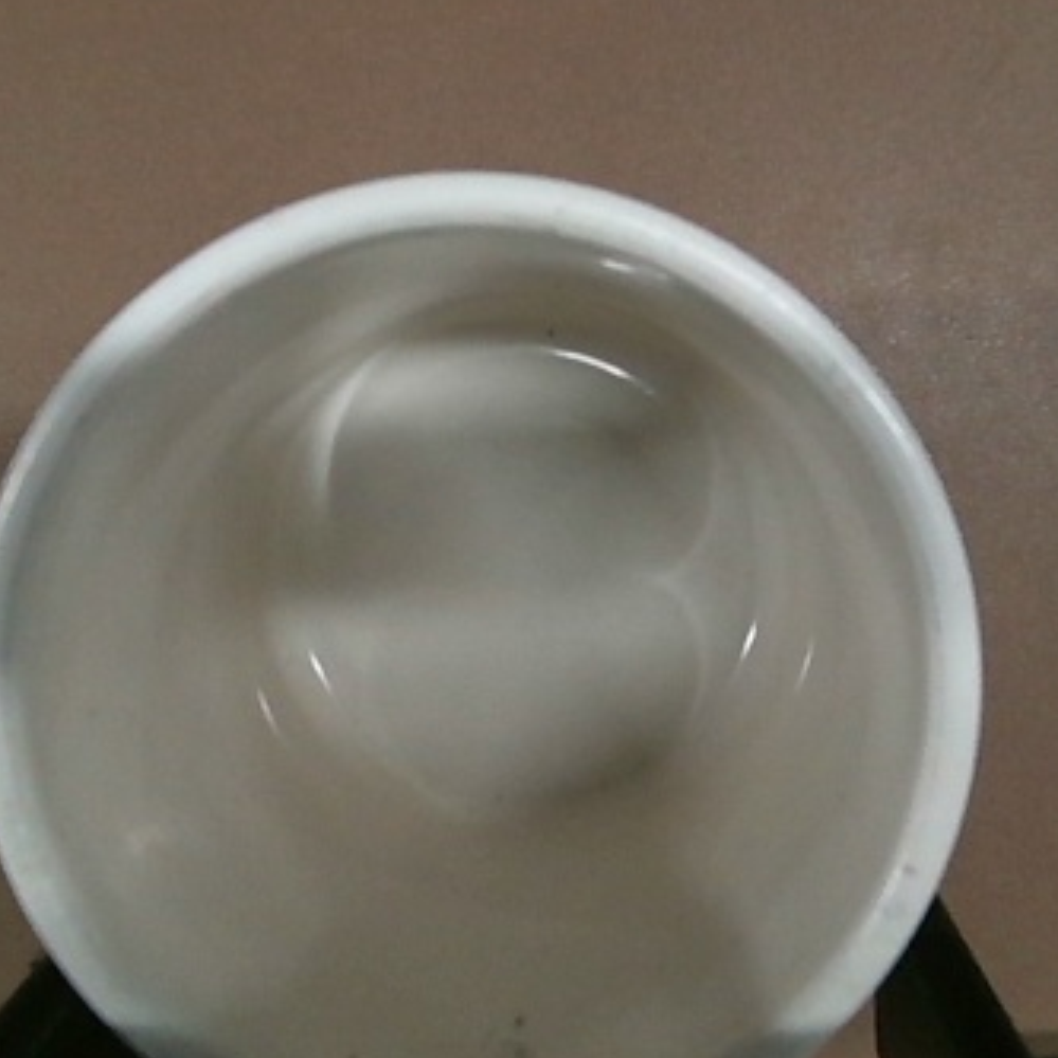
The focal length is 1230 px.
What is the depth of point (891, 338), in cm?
20.0
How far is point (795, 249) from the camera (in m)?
0.20
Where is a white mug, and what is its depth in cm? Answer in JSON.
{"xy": [474, 627], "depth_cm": 19.6}
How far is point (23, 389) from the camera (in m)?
0.20
